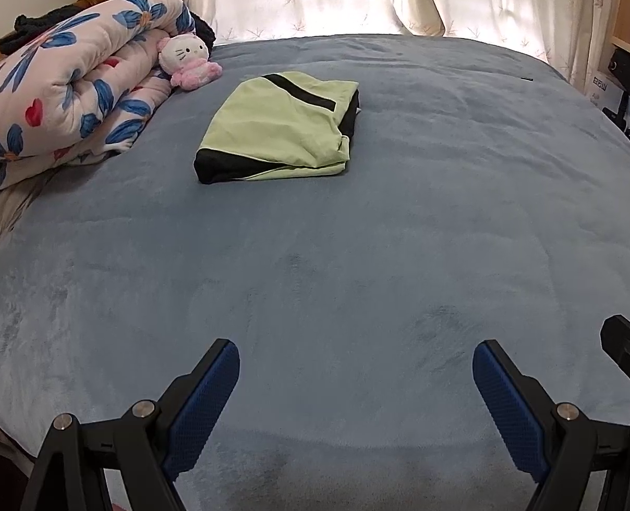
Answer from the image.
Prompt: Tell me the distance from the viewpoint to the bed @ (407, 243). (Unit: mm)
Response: 362 mm from the camera.

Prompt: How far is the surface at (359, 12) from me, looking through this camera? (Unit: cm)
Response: Depth: 103.3 cm.

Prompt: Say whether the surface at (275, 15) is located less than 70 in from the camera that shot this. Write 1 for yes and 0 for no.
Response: 1

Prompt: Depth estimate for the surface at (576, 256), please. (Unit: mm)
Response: Around 317 mm.

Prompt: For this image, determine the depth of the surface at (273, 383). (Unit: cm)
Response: About 27.1 cm.

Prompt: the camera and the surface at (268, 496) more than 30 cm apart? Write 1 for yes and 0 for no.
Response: 0

